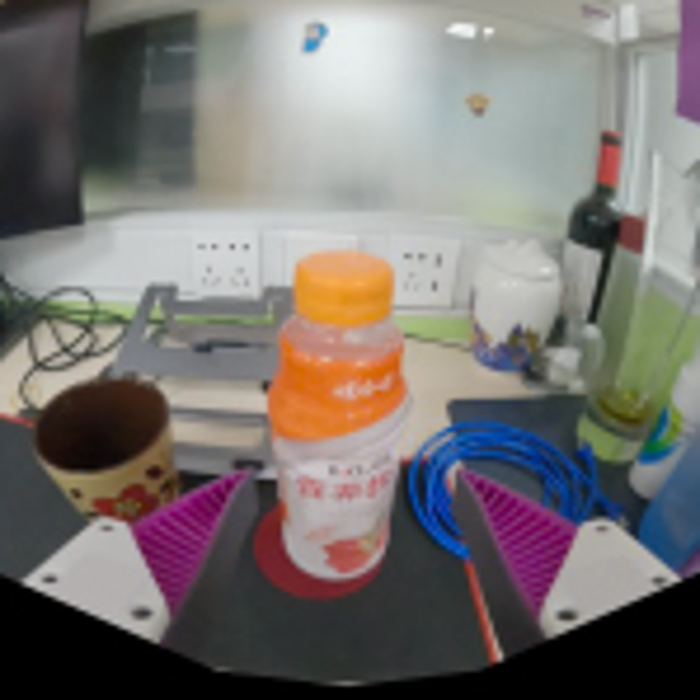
Prompt: How far off is the dark patterned cup at pixel (101, 439) from whoever took this picture in cm? Digits only.
Response: 24.2

Prompt: Is the camera closer to pixel (472, 439) than to the red round coaster at pixel (321, 589)? Reply YES or NO.
Response: NO

Prompt: Tell me how far into the scene pixel (552, 387) sits, measured from the camera. In cm, please. Digits only.
Response: 40.9

Prompt: How far away does pixel (425, 396) sit from the point where this was shot in cm? Digits only.
Response: 41.4

